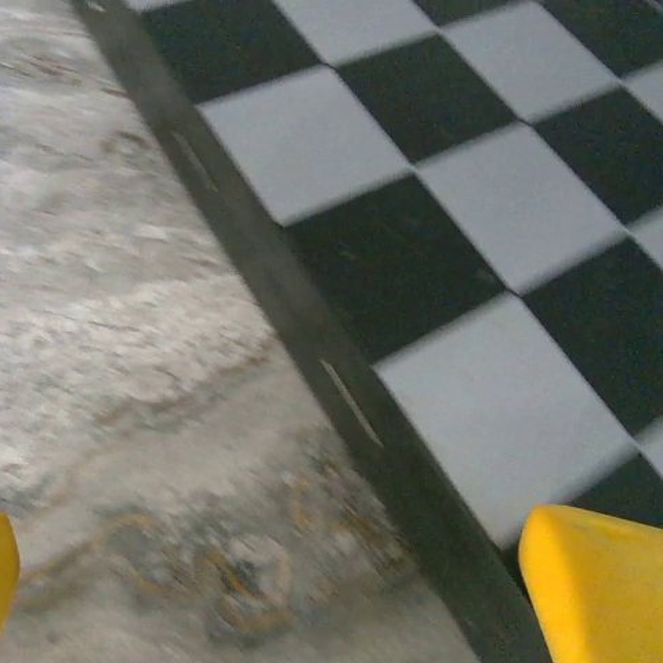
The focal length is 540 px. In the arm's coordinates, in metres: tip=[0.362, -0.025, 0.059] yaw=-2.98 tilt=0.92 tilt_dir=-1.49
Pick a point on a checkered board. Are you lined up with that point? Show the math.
Checkered board: pixel (484, 207)
Going straight down, the gripper lands at: (251, 557)
Error right in the picture ≈ 0.054 m
Error up in the picture ≈ 0.075 m
Picture right, in the arm's axes = (cos(yaw), sin(yaw)) = (cos(-2.98), sin(-2.98)) = (-0.987, -0.161)
Picture up, in the arm's axes = (-sin(yaw), cos(yaw)) = (0.161, -0.987)
Move = error right * picture right + error up * picture up = 0.054 * (-0.987, -0.161) + 0.075 * (0.161, -0.987) = (-0.041, -0.083) m
New position = tip + move = (0.362, -0.025) + (-0.041, -0.083) = (0.321, -0.108) m
Distance to move = sqrt((-0.041)^2 + (-0.083)^2) = 0.093 m
Lined up (within 0.02 m)? 0.093 >= 0.02, so no
